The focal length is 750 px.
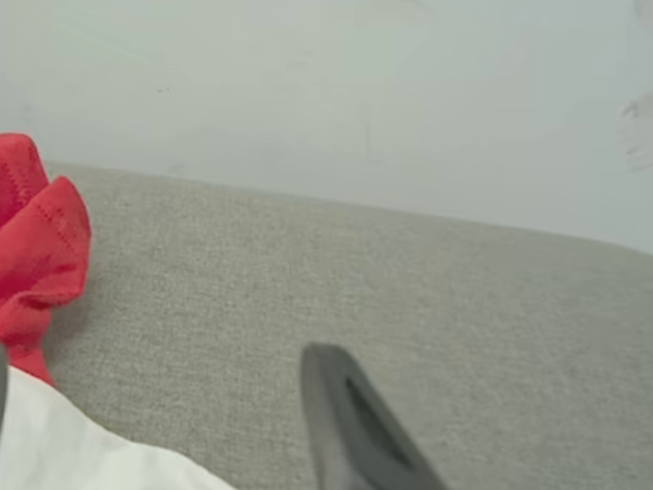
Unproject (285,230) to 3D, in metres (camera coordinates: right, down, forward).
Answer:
(-0.022, -0.008, 0.397)

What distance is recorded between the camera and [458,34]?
589 millimetres

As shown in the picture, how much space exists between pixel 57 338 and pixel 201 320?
0.062m

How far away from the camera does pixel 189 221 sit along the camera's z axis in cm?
38.0

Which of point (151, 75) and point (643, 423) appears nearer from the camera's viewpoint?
point (643, 423)

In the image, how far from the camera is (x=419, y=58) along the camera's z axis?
1.950 feet

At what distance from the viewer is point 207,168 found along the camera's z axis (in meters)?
0.621

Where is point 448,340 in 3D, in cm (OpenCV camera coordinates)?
(5.1, 4.2, 34.0)

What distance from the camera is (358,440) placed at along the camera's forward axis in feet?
0.296

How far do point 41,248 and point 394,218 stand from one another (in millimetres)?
237

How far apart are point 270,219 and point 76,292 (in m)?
0.157

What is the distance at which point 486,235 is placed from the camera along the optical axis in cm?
44.8

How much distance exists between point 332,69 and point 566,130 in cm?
18.8

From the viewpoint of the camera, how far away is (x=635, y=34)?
603 millimetres

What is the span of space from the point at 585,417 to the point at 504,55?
34.9 cm

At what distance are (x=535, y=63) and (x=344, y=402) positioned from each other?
0.550 meters

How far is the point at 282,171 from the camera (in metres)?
0.630

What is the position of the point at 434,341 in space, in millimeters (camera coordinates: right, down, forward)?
(45, 42, 336)

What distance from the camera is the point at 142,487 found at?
0.719ft
